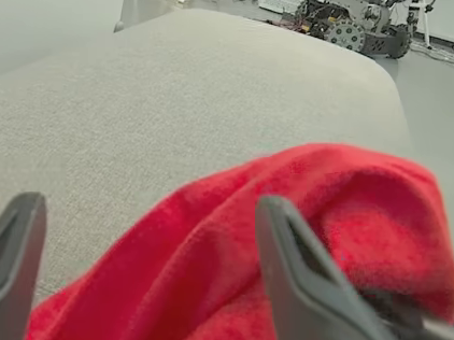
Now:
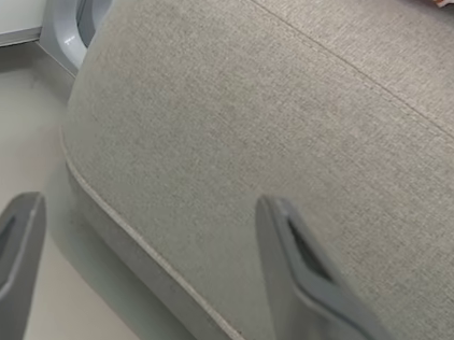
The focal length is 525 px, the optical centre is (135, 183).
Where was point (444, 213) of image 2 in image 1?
out of view
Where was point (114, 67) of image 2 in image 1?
out of view
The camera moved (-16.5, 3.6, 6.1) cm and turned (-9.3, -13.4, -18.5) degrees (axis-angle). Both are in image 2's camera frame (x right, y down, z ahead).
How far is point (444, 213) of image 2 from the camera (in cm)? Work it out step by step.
In image 1: out of view, so can't triangulate
Estimated depth: about 29.0 cm
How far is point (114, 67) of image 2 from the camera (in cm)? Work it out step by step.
In image 1: out of view, so can't triangulate
Estimated depth: about 40.9 cm
